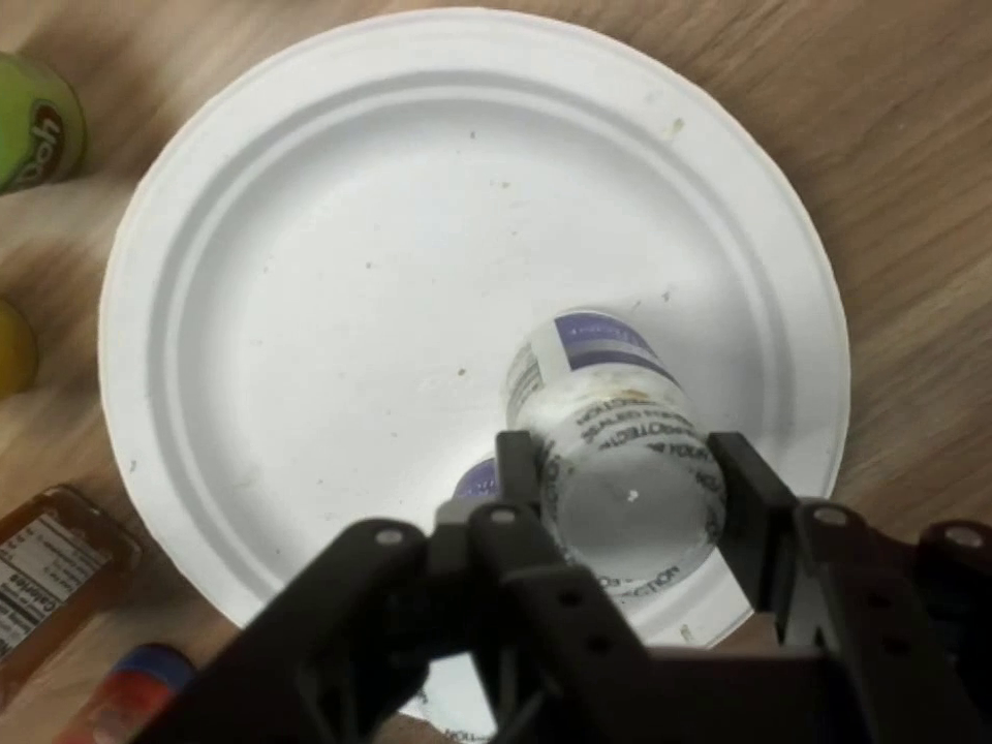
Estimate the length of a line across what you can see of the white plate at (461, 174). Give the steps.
Physical span ≈ 20.2 cm
Opposite edges: (101, 367), (804, 212)
Span in the image = √((804 - 101)² + (367 - 212)²) = 720 px
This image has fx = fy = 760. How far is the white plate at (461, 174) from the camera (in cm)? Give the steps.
Depth = focal length × physical span / span in the image = 760 × 20.2 / 720 = 21.3 cm
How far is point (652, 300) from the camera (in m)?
0.22
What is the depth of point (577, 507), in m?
0.15
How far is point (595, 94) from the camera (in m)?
0.19
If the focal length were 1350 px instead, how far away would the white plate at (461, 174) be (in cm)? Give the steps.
Depth = focal length × physical span / span in the image = 1350 × 20.2 / 720 = 37.9 cm
